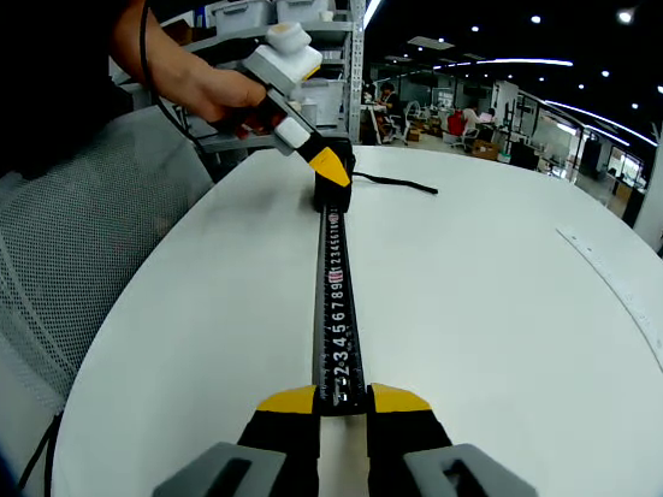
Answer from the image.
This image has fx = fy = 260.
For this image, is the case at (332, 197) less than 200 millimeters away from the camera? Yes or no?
no
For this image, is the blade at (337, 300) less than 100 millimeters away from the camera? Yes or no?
no
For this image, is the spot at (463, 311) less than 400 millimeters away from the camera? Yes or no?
yes
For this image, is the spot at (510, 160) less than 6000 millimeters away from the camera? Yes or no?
yes
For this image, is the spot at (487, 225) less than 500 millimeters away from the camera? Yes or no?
yes
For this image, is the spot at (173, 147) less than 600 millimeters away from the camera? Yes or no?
yes
